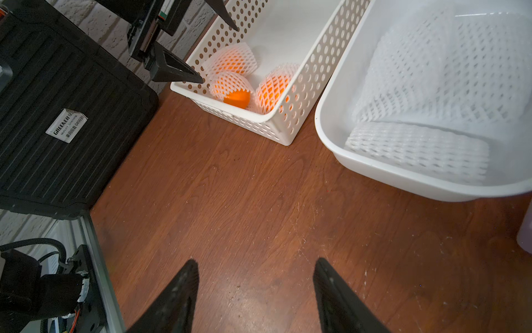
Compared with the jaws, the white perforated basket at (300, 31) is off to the right.
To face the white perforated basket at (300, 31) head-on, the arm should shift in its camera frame up.
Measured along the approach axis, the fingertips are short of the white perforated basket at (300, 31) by 0.355 metres.
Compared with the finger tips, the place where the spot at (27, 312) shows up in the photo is lower.
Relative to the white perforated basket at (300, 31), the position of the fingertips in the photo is lower.
